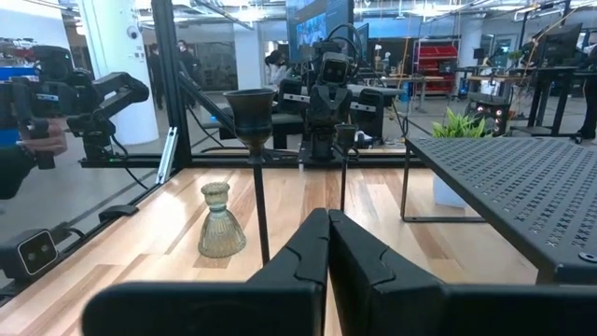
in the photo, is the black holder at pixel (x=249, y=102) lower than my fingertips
No.
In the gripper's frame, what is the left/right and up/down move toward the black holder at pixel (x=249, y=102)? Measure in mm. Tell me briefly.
You'd move 40 millimetres to the left and 30 millimetres up.
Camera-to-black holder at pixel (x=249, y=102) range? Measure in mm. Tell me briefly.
About 178 millimetres from the camera.
